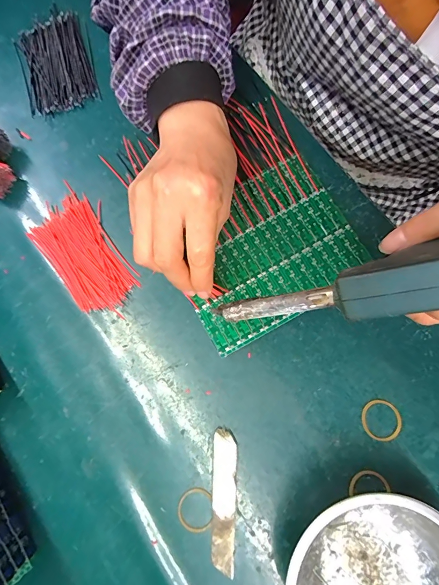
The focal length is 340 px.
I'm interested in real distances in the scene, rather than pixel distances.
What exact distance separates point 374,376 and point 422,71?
0.219 m

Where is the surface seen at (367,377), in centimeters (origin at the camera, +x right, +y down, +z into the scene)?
(12.3, 7.1, 27.9)

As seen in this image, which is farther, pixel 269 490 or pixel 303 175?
pixel 303 175

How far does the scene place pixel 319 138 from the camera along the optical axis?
1.205ft

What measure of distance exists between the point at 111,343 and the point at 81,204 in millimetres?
134

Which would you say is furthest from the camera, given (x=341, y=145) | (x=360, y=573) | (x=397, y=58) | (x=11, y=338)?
(x=341, y=145)

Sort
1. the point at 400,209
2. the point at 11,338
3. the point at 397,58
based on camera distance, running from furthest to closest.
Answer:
the point at 400,209 → the point at 11,338 → the point at 397,58

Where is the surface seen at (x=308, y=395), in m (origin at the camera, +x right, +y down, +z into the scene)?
(0.074, 0.086, 0.278)

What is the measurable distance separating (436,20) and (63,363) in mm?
358

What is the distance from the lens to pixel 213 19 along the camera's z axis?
25.5 centimetres

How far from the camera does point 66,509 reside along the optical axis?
270mm

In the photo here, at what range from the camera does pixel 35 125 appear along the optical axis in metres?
0.333

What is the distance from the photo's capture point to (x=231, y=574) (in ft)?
0.834

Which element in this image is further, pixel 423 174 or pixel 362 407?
pixel 423 174

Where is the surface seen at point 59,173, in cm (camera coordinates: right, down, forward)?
(-15.5, -11.5, 32.4)

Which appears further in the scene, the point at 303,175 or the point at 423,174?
the point at 423,174

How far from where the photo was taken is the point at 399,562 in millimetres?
251

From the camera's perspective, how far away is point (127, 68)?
0.883ft

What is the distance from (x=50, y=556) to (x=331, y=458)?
235 mm

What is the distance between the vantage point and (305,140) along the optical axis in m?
0.311

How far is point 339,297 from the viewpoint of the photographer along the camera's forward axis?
0.634 feet

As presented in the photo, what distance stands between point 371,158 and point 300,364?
0.675 feet

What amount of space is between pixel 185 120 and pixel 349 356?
0.748ft
